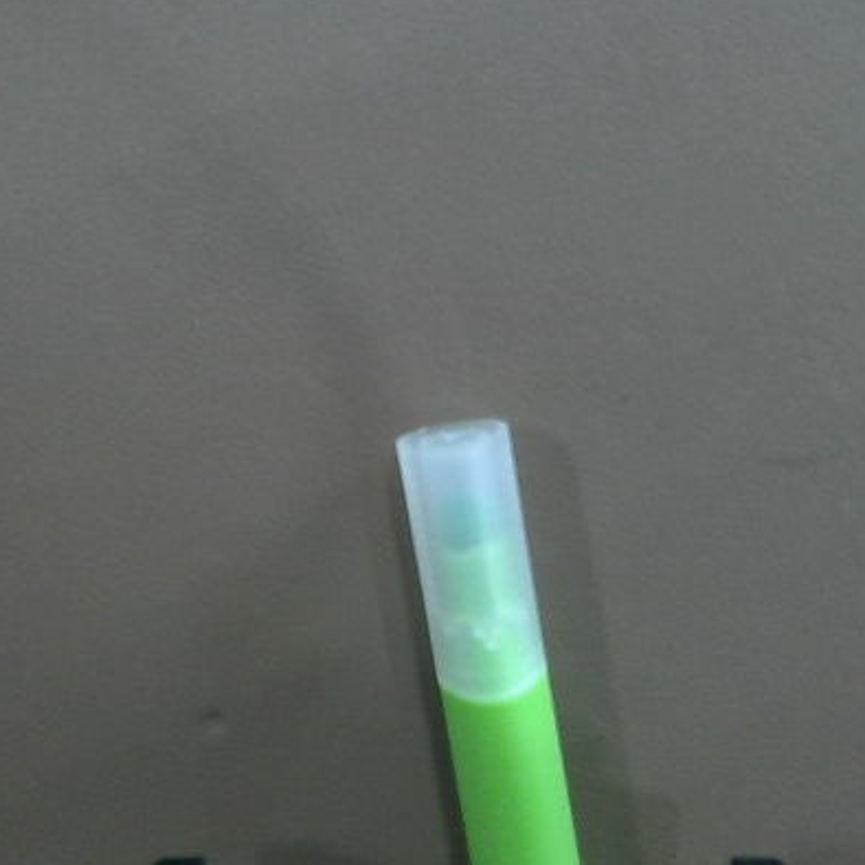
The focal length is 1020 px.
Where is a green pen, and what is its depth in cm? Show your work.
Position in the image: (455, 468)
Edge pixels: (435, 656), (541, 639)
Size in pixels = √((541 − 435)² + (656 − 639)²) = 107 px
Physical size ≈ 1.5 cm
Distance from the camera = focal length × physical size ÷ size in pixels = 1020 × 1.5 ÷ 107 = 14.3 cm
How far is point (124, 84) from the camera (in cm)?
14.3
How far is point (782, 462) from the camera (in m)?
0.149
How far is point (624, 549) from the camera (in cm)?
15.0
